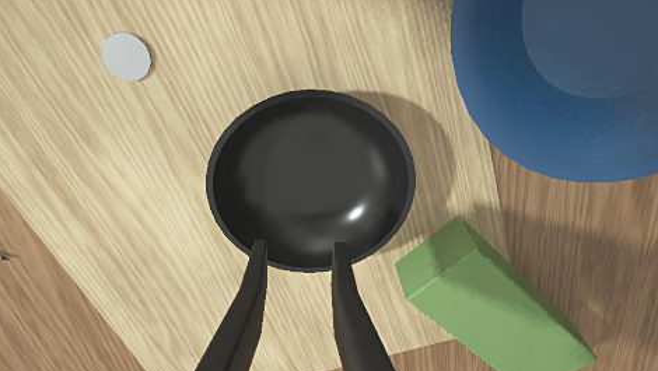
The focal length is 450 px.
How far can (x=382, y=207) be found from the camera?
0.708 feet

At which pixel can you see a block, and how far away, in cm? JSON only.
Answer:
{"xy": [492, 308], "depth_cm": 23.2}

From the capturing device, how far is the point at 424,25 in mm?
190

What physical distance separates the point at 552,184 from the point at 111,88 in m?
0.217

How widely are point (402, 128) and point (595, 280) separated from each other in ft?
0.507

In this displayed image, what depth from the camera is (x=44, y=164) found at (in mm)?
208

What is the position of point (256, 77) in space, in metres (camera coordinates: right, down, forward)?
(-0.032, -0.048, 0.195)

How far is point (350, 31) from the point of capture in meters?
0.189

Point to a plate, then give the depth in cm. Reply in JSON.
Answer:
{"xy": [604, 46], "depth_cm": 19.6}

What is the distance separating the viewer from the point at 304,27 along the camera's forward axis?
0.612 ft

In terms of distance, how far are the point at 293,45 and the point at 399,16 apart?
1.80 inches

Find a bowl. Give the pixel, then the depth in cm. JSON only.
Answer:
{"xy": [311, 179], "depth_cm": 21.8}

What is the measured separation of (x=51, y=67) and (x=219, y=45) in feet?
0.243

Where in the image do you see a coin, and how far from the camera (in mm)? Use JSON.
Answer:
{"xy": [126, 56], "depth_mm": 185}

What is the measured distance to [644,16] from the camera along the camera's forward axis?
19.1cm

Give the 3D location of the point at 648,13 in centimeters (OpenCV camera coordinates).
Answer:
(13.0, -7.0, 19.1)

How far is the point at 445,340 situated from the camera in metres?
0.286

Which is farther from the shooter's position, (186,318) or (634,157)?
(186,318)

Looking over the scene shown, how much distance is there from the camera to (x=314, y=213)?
22.7 cm
